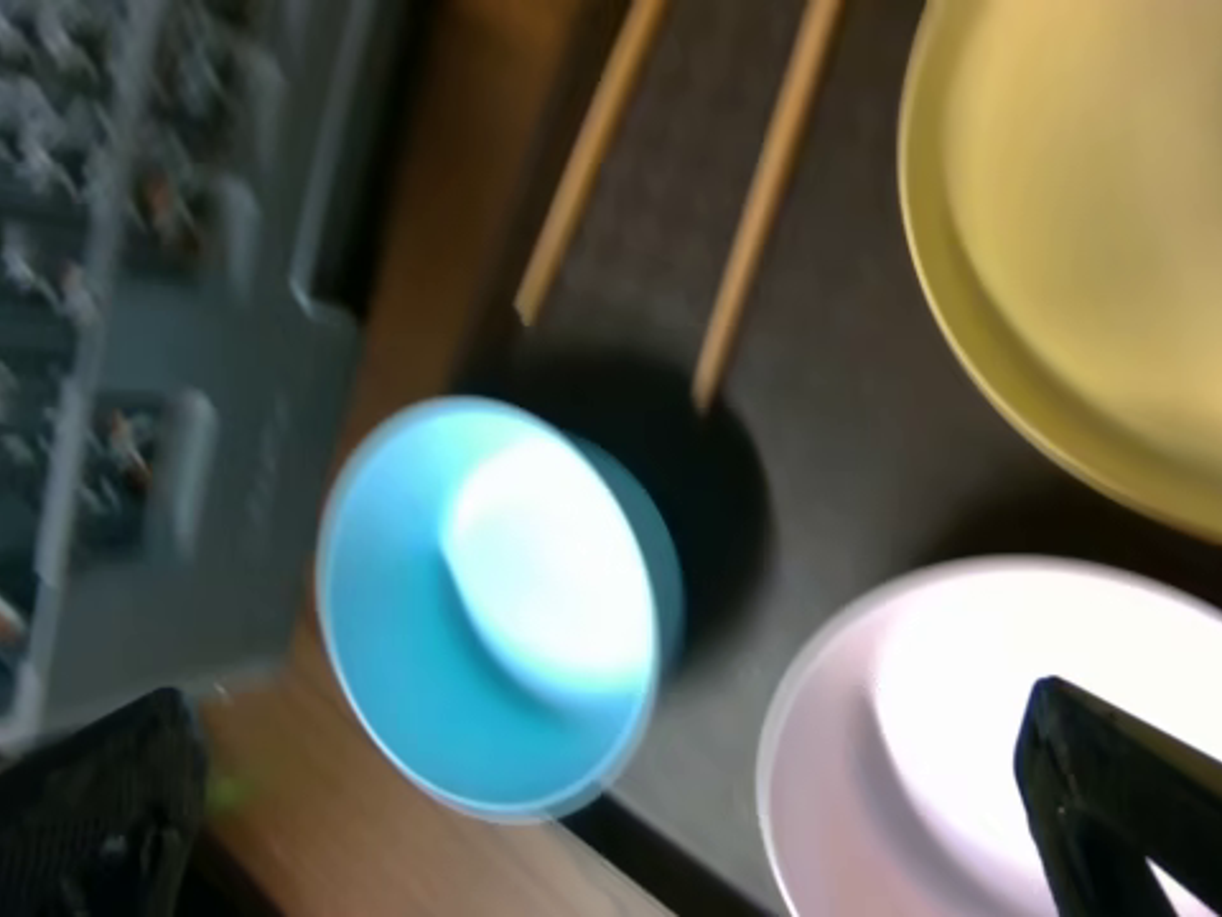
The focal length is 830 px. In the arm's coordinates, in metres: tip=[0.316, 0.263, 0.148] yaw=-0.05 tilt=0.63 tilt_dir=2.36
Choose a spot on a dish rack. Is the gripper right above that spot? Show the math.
Dish rack: at (133, 123)
Going straight down, the gripper lands at: (859, 567)
Offset right in the image ≈ -0.174 m
Offset up in the image ≈ 0.122 m
Image right, in the arm's axes = (cos(yaw), sin(yaw)) = (cos(-0.05), sin(-0.05)) = (0.999, -0.050)
Image up, in the arm's axes = (-sin(yaw), cos(yaw)) = (0.050, 0.999)
Move = offset right · image right + offset up · image up = -0.174 · (0.999, -0.050) + 0.122 · (0.050, 0.999) = (-0.168, 0.131) m
Target = tip + move = (0.316, 0.263) + (-0.168, 0.131) = (0.148, 0.394) m
Length of the move = √((-0.168)² + 0.131²) = 0.213 m
Lined up (within 0.02 m)? 0.213 ≥ 0.02, so no
